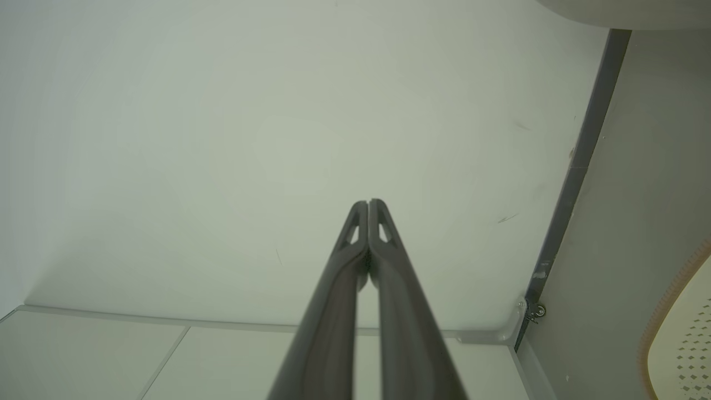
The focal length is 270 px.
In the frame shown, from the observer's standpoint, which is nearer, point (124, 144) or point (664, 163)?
point (664, 163)

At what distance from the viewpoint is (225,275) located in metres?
0.96

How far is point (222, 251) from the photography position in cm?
90.1

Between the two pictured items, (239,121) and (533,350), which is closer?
(239,121)

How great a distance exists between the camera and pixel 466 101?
639mm

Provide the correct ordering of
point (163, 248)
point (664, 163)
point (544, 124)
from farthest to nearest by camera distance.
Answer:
point (163, 248) → point (544, 124) → point (664, 163)

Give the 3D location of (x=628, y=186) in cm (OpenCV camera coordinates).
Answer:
(60.5, -7.9, 58.8)

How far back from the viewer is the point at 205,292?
101.0 centimetres

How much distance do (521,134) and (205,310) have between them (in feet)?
3.98

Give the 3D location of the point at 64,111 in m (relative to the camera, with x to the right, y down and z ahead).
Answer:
(-0.760, -0.285, 0.672)

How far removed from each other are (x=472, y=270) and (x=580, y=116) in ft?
1.70

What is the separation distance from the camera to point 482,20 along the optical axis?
1.814 feet

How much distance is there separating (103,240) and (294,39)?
35.95 inches

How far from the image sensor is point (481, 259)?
88.7 centimetres

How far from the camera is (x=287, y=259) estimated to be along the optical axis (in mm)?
907

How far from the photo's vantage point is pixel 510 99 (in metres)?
0.63

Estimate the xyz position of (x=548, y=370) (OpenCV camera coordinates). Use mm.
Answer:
(640, 496, 890)

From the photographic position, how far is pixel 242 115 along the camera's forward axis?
0.67 meters

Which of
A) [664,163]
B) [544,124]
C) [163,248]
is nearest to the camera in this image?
[664,163]

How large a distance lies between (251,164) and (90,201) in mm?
551

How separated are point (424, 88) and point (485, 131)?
18.9cm

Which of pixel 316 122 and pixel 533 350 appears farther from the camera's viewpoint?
pixel 533 350

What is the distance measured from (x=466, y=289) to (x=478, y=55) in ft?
2.36
